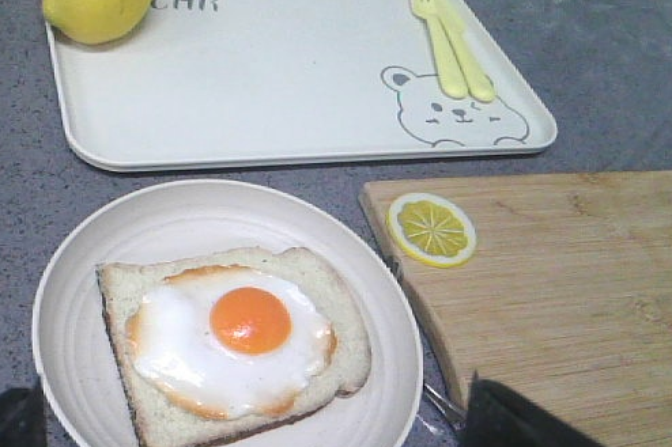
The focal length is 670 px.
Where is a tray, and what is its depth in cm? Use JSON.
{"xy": [242, 69], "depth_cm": 50.7}
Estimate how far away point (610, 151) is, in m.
0.550
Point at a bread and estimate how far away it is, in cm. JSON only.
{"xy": [170, 434], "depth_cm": 30.4}
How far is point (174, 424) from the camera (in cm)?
30.8
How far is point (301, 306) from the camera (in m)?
0.357
